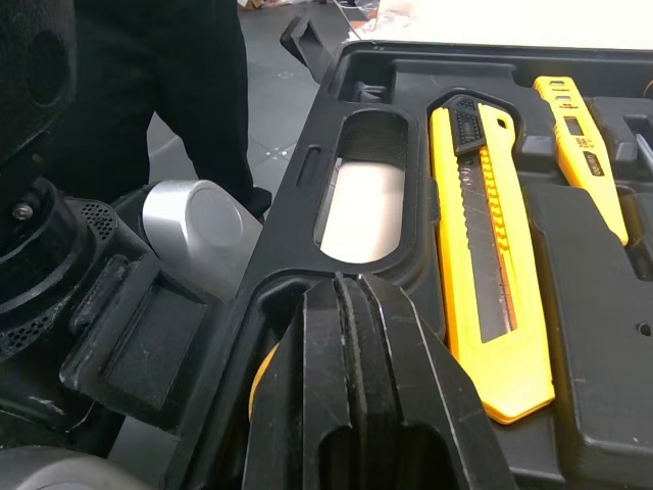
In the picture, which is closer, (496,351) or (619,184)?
(496,351)

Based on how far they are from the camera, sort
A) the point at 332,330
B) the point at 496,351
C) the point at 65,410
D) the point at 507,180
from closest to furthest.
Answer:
the point at 332,330
the point at 496,351
the point at 507,180
the point at 65,410

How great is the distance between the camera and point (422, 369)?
0.063 meters

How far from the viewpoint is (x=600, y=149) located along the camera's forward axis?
155 millimetres

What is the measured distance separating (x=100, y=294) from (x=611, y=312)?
9.23 inches

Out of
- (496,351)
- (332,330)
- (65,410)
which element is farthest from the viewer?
(65,410)

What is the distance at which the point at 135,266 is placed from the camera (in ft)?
0.779

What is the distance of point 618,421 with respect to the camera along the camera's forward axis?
0.086 meters

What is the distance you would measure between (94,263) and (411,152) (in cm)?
18.5

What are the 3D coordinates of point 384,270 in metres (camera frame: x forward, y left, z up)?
(0.109, -0.016, -0.005)

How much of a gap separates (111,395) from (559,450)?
20.2 centimetres

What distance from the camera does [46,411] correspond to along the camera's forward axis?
22.8 cm

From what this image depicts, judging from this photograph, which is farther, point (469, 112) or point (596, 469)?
point (469, 112)

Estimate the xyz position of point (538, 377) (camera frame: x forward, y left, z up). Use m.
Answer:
(0.097, -0.052, -0.031)

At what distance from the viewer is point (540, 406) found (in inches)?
3.69

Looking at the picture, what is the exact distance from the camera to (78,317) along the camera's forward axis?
0.715 ft

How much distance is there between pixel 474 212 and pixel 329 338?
8.8 cm

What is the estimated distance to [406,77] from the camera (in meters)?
0.206

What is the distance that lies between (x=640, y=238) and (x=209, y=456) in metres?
0.137

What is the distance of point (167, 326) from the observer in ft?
0.787

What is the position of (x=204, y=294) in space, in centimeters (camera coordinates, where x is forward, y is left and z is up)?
(27.4, 8.2, -3.0)

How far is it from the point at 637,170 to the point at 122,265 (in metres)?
0.260

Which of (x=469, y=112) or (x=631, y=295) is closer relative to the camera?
(x=631, y=295)
